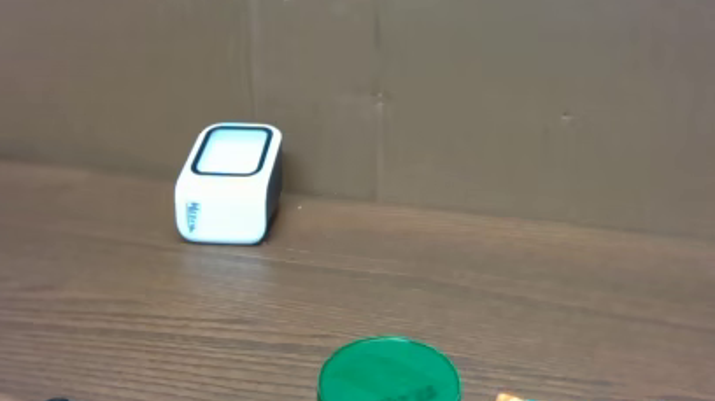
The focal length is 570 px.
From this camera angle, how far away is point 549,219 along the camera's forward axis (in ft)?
1.986

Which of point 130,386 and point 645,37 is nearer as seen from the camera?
point 130,386

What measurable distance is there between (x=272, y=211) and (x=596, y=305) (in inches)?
12.44

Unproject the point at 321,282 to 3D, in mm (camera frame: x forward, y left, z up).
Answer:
(490, 31, -71)

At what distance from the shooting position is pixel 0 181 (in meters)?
0.718

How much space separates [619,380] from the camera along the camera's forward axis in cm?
37.4

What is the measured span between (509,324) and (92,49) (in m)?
0.586

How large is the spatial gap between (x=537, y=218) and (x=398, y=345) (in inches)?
14.96

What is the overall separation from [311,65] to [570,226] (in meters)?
0.326

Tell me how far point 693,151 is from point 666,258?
0.106 metres

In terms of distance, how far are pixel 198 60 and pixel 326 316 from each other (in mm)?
367

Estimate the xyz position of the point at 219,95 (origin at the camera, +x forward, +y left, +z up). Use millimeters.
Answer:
(669, 160, 122)

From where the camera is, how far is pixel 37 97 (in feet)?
2.473

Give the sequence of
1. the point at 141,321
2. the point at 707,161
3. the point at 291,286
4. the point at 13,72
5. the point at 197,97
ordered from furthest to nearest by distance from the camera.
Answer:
the point at 13,72, the point at 197,97, the point at 707,161, the point at 291,286, the point at 141,321

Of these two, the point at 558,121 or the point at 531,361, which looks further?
the point at 558,121

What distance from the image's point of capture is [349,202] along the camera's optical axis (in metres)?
0.655

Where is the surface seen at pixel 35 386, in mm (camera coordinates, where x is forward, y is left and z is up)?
(371, 212, -123)

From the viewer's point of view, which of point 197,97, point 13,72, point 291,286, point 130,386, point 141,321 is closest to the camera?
point 130,386

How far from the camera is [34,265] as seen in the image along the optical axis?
0.521 m

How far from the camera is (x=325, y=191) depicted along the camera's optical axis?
0.675 metres

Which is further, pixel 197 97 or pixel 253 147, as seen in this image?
pixel 197 97

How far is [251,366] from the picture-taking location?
389 mm

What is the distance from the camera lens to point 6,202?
657 millimetres
